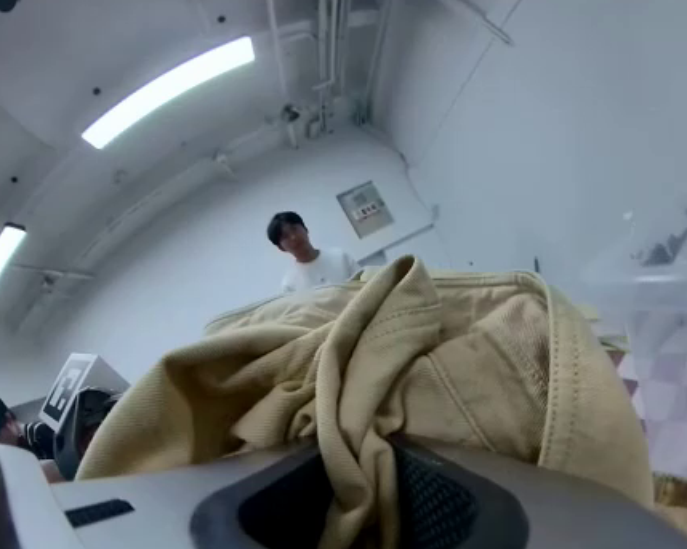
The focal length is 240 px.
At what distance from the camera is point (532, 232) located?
4.971 ft

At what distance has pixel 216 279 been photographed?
2487 mm

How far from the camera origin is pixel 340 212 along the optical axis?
104.40 inches

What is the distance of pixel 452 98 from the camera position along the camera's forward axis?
1637 millimetres

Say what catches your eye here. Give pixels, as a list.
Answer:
- garment (449, 348)

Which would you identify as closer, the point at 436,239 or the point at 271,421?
the point at 271,421

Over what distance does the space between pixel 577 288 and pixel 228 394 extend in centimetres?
207.9

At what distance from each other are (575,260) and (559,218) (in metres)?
0.306

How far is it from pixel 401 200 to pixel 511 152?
4.534ft

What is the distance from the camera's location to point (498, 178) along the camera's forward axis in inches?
63.64

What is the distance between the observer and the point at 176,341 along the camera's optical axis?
93.87 inches

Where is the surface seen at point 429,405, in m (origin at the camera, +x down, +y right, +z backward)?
(0.059, 0.039, -0.094)

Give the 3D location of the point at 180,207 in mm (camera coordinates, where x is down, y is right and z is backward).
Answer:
(-819, -1870, -2553)

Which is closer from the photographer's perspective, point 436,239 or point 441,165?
point 441,165

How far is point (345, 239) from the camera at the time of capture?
2.615 meters

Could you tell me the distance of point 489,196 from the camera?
1788mm

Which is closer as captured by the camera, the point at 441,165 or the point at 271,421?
the point at 271,421

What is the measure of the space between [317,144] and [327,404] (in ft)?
10.173
